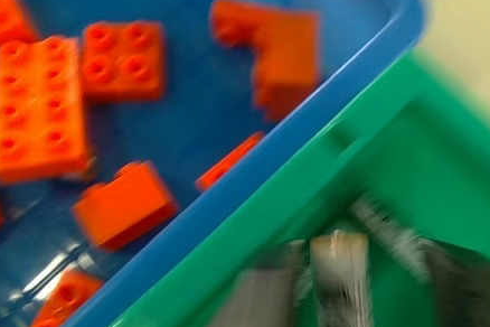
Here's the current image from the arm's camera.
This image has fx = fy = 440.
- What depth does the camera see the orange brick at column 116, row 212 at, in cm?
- The estimated depth of the orange brick at column 116, row 212 from the camera is 15cm.
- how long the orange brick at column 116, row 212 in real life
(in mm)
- Measured along its longest side, the orange brick at column 116, row 212 is about 32mm.
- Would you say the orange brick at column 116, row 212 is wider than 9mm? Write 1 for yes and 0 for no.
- 1
